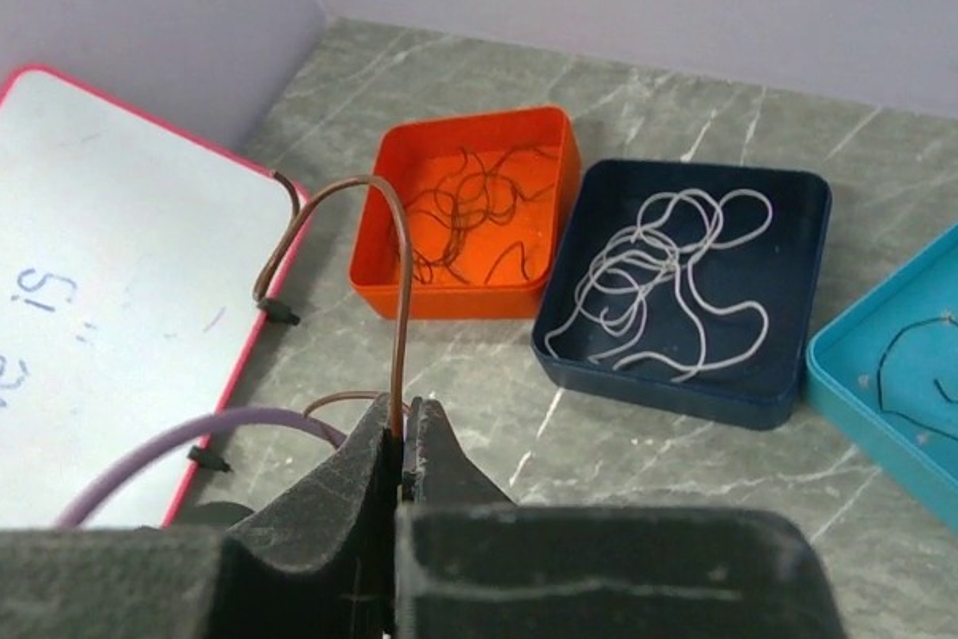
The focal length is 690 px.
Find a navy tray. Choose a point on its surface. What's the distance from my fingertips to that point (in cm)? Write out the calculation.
Where the fingertips would meet: pixel (411, 414), depth ~ 14.9 cm
Navy tray: pixel (714, 398), depth ~ 45.8 cm
Ahead = object depth - fingertip depth = 45.8 - 14.9 = 30.9 cm
Right of the fingertips ~ 19.0 cm
Down from the fingertips ~ 2.9 cm
Straight-line distance = sqrt(ahead**2 + right**2 + down**2) = sqrt(30.9**2 + 19.0**2 + 2.9**2) = 36.4 cm
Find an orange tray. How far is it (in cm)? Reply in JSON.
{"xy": [479, 170], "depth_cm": 67.9}
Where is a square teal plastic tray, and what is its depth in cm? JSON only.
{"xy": [952, 366], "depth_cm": 45.7}
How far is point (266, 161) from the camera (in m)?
0.809
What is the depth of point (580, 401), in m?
0.544
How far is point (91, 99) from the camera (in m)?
0.642
